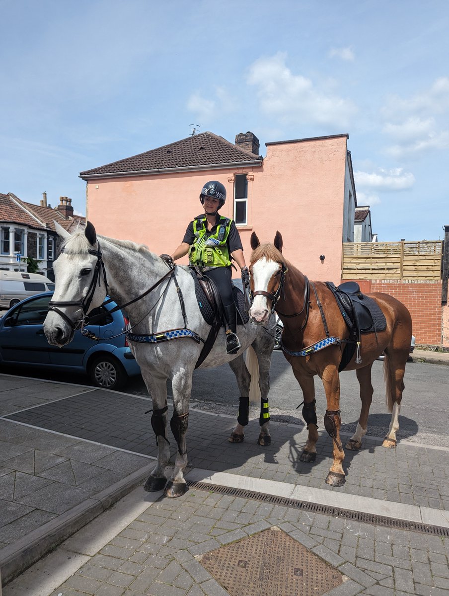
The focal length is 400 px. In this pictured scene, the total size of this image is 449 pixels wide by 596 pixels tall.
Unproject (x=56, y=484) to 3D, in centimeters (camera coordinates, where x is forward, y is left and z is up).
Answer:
(382, 159, -177)

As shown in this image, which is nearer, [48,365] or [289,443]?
[289,443]

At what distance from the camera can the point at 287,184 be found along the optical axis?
56.9ft

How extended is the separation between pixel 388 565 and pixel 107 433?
12.0ft

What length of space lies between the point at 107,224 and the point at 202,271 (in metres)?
16.9

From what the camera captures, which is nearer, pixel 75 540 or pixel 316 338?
pixel 75 540

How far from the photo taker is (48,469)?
4.14 m

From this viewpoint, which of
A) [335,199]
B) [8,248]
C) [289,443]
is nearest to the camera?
[289,443]

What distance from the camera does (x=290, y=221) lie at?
1738 cm

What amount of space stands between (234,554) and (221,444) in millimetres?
2132

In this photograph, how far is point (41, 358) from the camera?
8.08 metres

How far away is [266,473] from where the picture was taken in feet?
14.1

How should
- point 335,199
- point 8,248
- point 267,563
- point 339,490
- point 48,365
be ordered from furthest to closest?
point 8,248, point 335,199, point 48,365, point 339,490, point 267,563

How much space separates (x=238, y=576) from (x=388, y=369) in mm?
3531

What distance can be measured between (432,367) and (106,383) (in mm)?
9302

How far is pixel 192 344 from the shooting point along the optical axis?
12.5 feet

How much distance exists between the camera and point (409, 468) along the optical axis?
451 cm

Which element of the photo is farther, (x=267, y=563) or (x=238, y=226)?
(x=238, y=226)

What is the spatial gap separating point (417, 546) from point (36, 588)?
9.00 feet

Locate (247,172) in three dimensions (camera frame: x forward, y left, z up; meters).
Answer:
(17.88, -1.00, 5.57)

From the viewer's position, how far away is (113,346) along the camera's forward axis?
7473 millimetres

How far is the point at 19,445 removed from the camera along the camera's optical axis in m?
4.68

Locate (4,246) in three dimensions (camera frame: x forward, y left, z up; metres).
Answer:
(35.47, 19.31, 4.52)
